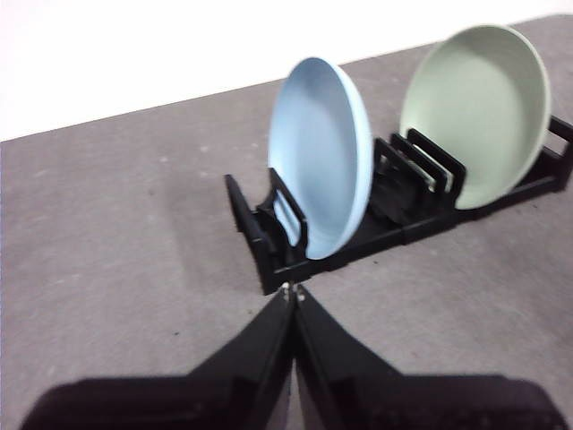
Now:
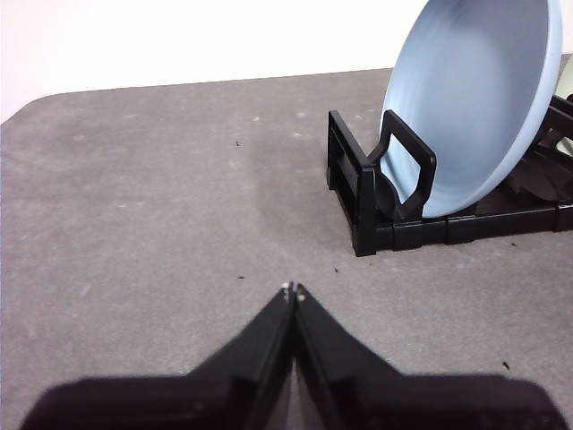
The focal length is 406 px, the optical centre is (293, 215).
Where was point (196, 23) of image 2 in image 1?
[86, 65]
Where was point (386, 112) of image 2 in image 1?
[270, 168]
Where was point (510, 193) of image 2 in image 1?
[375, 216]
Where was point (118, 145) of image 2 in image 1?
[38, 212]
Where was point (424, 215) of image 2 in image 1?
[308, 257]
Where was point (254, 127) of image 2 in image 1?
[163, 170]
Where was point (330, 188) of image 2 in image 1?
[238, 231]
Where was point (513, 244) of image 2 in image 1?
[375, 262]
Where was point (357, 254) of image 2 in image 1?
[265, 294]
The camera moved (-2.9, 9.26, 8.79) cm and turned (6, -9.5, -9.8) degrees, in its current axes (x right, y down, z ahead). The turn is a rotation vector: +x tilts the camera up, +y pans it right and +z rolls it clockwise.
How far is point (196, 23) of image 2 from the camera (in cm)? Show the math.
Same point in image 1: (86, 65)
Lens distortion: small
Without the rotation = (86, 65) rotated by (-6, 9.5, 9.8) degrees = (192, 95)
Parallax in y = 95 - 23 = 72 px
Pixels from centre = 95 - 215 = -120 px
Depth = (focal length * move down - pixels from centre * move ahead) / parallax = (406 * 9.26 - (-120) * 8.79) / 72 = (3759.56 - (-1054.8)) / 72 = 4814.36 / 72 = 66.9 cm
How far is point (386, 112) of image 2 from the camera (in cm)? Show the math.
Same point in image 1: (270, 168)
Lens distortion: small
Without the rotation = (270, 168) rotated by (-6, 9.5, 9.8) degrees = (342, 213)
Parallax in y = 213 - 112 = 101 px
Pixels from centre = 213 - 215 = -2 px
Depth = (focal length * move down - pixels from centre * move ahead) / parallax = (406 * 9.26 - (-2) * 8.79) / 101 = (3759.56 - (-17.58)) / 101 = 3777.14 / 101 = 37.4 cm
